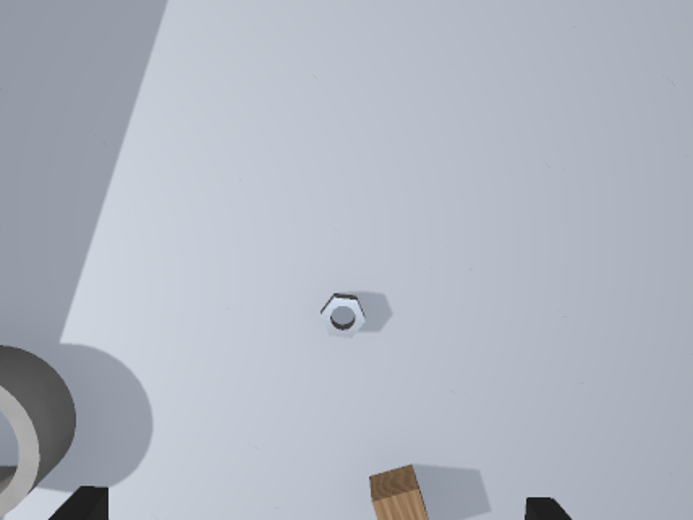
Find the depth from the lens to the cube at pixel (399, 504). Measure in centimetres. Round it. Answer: Somewhere near 36 cm.
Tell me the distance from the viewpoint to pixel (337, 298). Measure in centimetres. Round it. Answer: About 36 cm.
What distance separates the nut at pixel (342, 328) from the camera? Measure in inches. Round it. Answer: The nut at pixel (342, 328) sits about 15 in away.
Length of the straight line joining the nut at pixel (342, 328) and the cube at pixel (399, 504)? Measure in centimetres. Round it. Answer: 12 cm
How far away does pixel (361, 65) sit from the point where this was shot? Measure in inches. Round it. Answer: It's about 14 in away.
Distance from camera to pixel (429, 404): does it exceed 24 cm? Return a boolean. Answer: true
